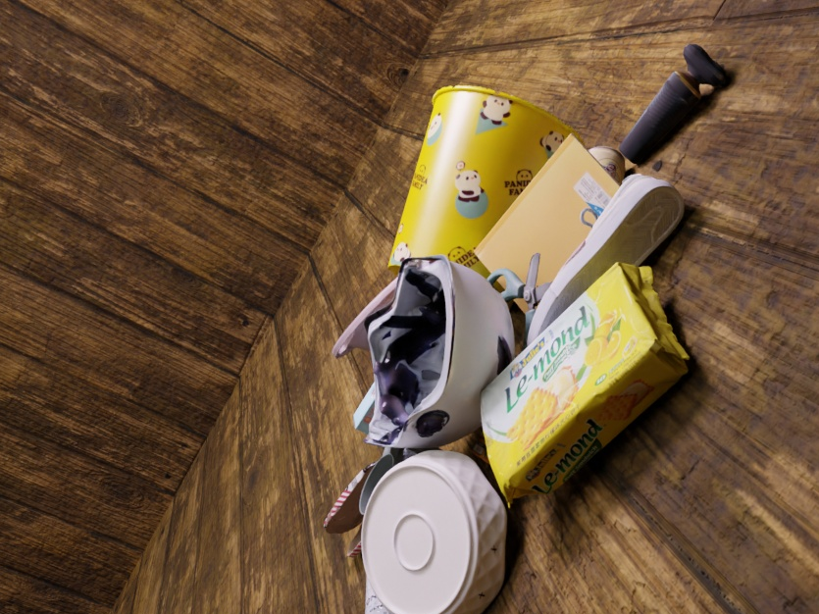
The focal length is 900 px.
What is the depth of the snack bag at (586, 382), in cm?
90.6
